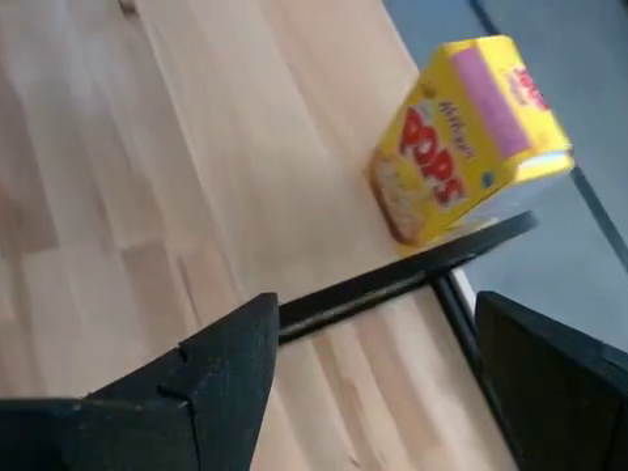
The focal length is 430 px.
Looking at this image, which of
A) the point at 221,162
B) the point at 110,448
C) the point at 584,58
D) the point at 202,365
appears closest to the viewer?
the point at 110,448

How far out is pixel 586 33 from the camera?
201.9 cm

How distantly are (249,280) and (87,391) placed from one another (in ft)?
0.652

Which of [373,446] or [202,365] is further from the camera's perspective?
[373,446]

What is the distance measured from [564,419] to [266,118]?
27.0 centimetres

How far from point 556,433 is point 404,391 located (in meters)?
0.355

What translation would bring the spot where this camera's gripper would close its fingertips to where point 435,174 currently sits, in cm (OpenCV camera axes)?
(4.7, -5.1, 11.4)

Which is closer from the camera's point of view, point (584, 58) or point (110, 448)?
point (110, 448)

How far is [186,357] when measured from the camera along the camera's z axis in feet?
0.236

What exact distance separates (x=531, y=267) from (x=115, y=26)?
146.3cm

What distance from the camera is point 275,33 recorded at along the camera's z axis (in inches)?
12.95

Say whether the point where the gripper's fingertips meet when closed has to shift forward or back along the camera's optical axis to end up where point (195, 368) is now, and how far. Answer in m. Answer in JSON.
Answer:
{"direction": "back", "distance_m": 0.040}

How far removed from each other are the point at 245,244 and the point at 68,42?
1.165 feet

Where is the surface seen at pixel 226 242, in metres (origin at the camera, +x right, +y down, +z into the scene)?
(-0.053, 0.004, 0.266)

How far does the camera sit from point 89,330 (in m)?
0.370

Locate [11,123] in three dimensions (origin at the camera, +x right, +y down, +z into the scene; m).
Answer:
(-0.286, -0.106, 0.418)

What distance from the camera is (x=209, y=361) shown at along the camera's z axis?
0.071 meters

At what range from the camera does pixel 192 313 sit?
39.0cm

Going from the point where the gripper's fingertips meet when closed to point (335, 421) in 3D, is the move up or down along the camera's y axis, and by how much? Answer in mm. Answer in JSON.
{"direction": "down", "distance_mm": 150}

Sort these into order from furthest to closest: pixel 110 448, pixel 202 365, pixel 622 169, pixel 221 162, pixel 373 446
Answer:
pixel 622 169 > pixel 373 446 > pixel 221 162 > pixel 202 365 > pixel 110 448

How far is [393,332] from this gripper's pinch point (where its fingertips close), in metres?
0.327

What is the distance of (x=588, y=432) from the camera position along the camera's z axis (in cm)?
6.2

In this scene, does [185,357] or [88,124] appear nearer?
[185,357]

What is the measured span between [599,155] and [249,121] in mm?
1954

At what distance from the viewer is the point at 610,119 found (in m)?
1.838

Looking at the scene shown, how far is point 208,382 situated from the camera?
66 mm

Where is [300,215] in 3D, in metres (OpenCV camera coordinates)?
(-0.009, -0.013, 0.281)
